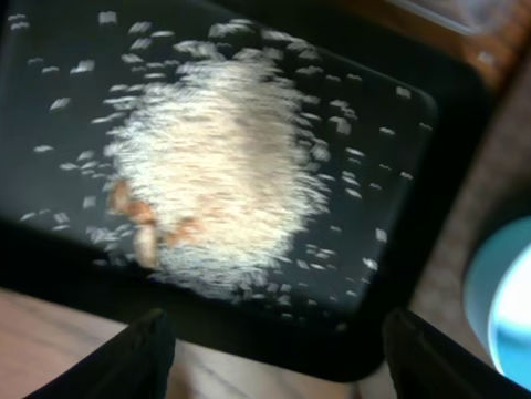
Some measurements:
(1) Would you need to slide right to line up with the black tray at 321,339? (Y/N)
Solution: Y
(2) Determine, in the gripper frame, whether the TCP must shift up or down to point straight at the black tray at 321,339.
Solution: down
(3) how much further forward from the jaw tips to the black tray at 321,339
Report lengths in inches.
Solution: 4.0 inches
